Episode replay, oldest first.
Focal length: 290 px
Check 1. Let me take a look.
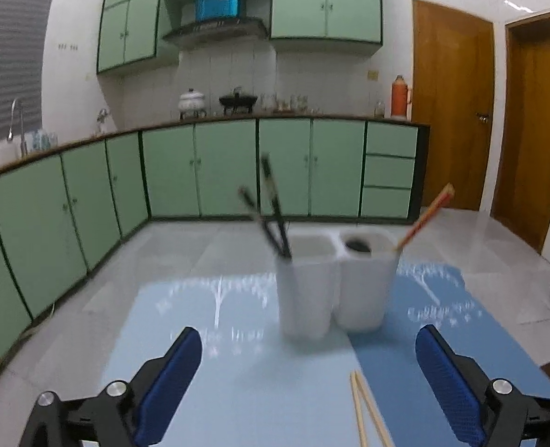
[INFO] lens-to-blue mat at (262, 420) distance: 23.4 cm
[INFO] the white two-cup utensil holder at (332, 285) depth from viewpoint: 31.6 cm
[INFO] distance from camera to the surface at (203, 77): 223.6 cm
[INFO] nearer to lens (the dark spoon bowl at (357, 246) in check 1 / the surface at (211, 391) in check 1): the surface at (211, 391) in check 1
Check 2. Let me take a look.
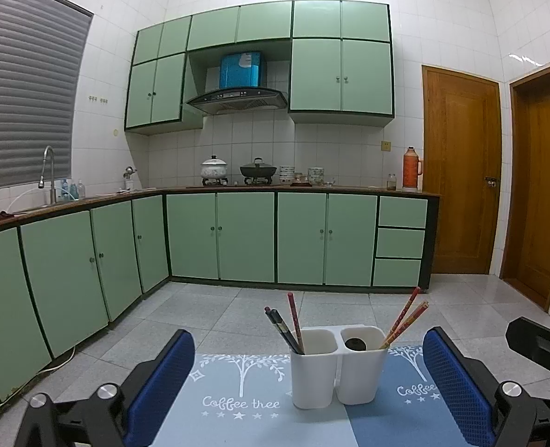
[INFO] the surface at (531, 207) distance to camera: 186.5 cm
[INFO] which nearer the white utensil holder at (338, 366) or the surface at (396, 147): the white utensil holder at (338, 366)
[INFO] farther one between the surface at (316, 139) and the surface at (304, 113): the surface at (316, 139)
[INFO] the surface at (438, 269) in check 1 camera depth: 48.1 cm
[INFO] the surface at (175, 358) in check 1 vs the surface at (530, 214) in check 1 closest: the surface at (175, 358) in check 1
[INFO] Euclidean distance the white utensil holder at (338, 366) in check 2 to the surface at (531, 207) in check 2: 276.8 cm
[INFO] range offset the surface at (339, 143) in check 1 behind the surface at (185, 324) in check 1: 145.2 cm
